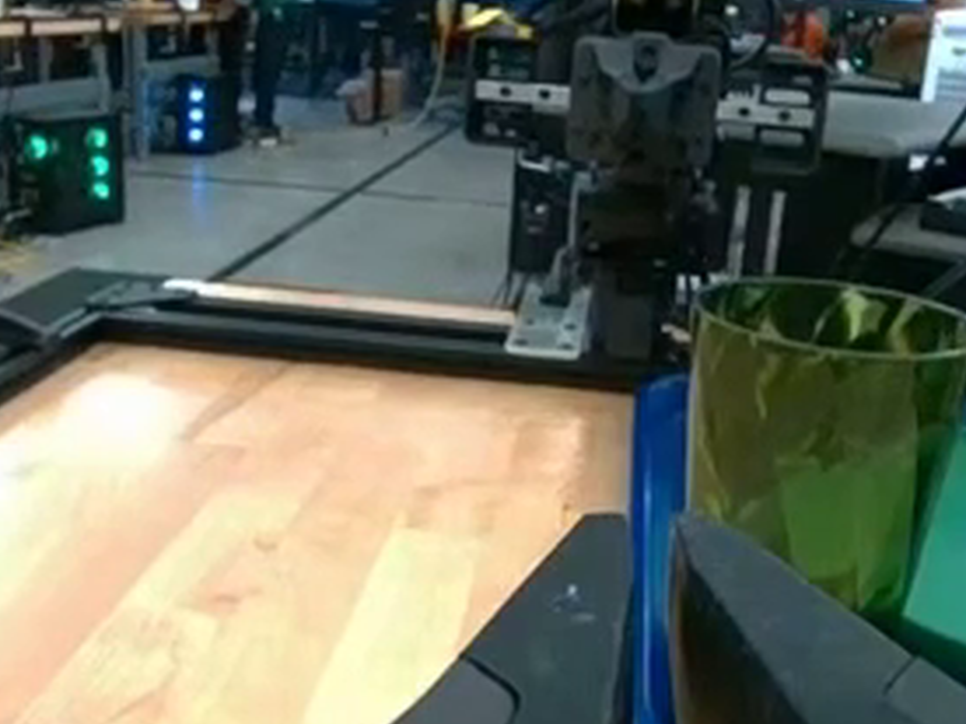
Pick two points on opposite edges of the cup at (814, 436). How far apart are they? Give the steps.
Physical size ≈ 8.1 cm
Edge pixels: (690, 397), (943, 478)
Apparent size = √((943 - 690)² + (478 - 397)²) = 266 px
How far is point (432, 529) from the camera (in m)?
0.552
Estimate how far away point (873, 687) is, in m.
0.071
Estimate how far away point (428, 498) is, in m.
0.582
